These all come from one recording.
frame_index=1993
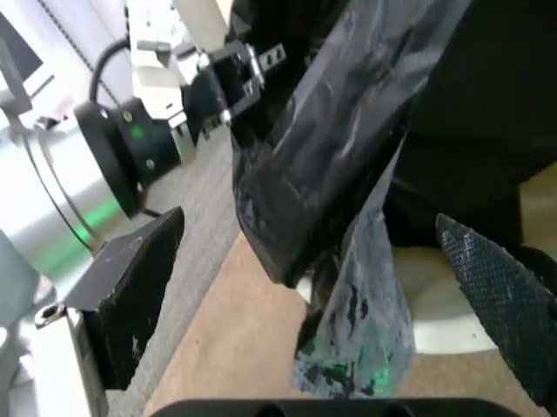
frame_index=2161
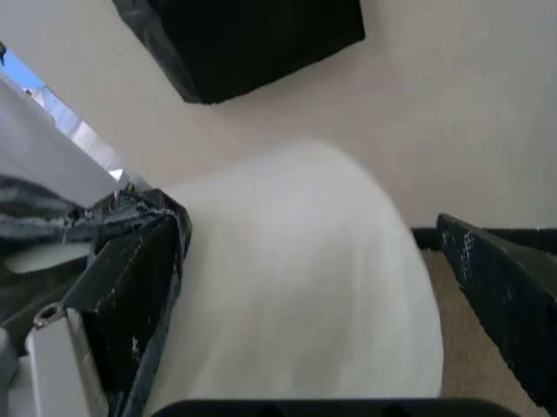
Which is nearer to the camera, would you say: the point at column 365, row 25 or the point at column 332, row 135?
point at column 365, row 25
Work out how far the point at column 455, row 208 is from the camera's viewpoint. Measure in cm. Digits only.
47.2
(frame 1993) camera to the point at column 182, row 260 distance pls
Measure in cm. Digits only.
86.2
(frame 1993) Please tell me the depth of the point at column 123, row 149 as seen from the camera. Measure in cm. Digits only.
20.5
